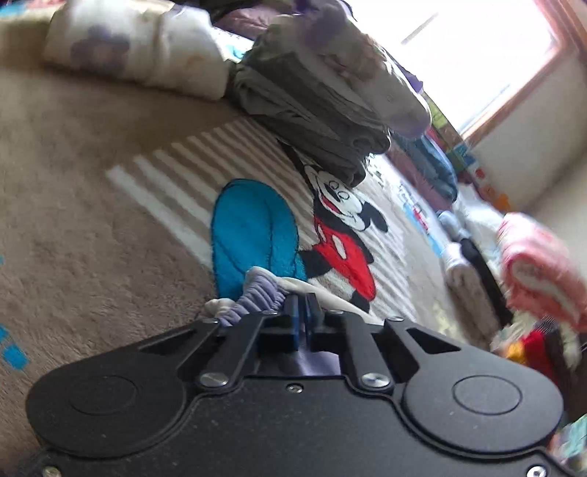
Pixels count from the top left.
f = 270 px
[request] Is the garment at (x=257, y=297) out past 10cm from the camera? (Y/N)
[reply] Y.
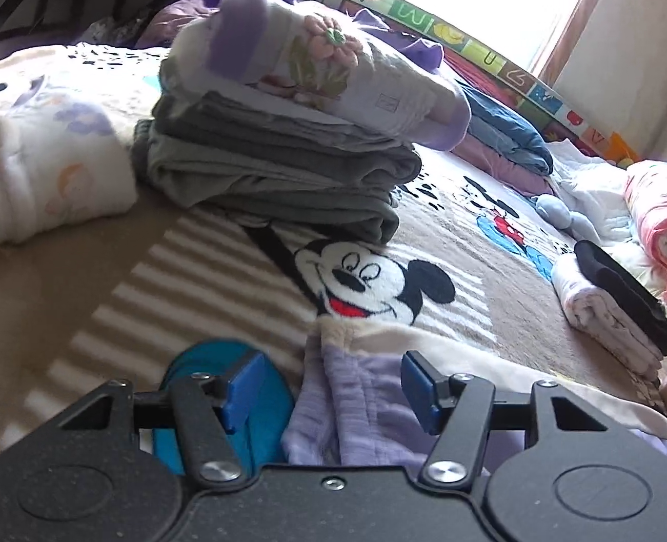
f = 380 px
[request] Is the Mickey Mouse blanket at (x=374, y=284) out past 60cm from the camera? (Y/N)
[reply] N.
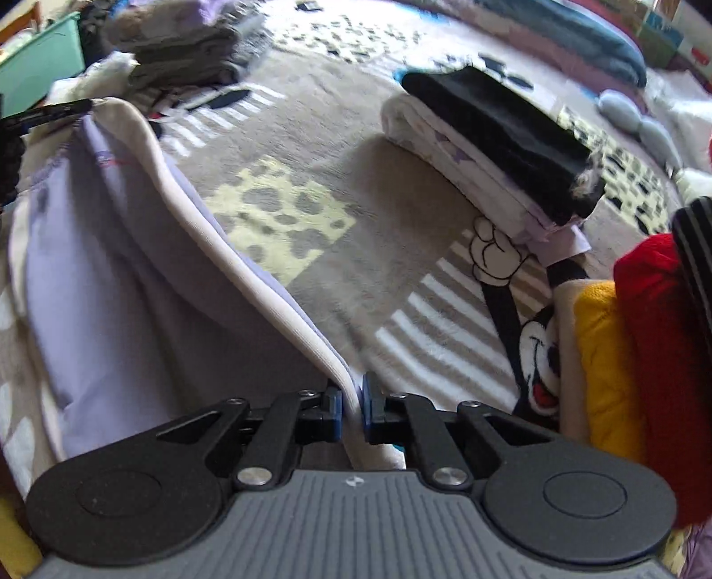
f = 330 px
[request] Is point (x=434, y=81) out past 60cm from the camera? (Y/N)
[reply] N.
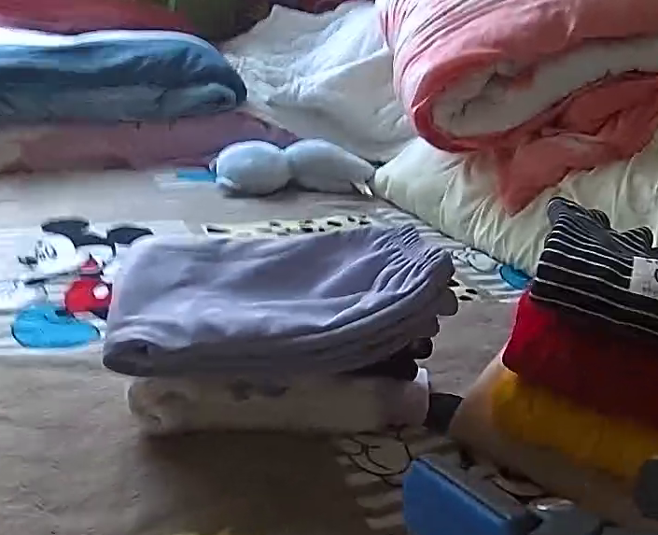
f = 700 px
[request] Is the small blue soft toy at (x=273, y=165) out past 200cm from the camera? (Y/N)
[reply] N.
